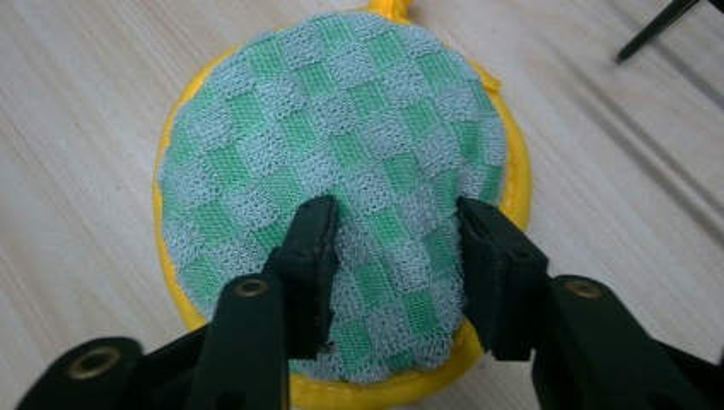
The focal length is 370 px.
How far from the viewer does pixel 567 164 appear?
131mm

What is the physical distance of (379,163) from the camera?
0.10 meters

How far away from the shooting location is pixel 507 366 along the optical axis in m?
0.12

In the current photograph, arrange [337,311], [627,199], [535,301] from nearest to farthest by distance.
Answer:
[535,301] → [337,311] → [627,199]

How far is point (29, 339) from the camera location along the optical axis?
5.02 inches

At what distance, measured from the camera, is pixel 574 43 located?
139 millimetres

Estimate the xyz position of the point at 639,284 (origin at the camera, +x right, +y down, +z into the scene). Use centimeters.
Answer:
(9.2, 2.6, 12.2)

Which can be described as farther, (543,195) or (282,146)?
(543,195)

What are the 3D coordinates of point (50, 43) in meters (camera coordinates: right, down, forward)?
(-0.124, -0.064, 0.147)

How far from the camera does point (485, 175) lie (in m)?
0.10

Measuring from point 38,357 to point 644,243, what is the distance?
21.0cm

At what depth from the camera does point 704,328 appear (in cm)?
11.8

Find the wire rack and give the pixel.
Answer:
(656, 26)

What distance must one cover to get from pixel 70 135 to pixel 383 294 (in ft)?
0.44

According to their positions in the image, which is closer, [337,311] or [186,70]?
[337,311]

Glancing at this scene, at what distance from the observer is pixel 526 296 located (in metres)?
0.07

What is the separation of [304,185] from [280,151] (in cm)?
1.5
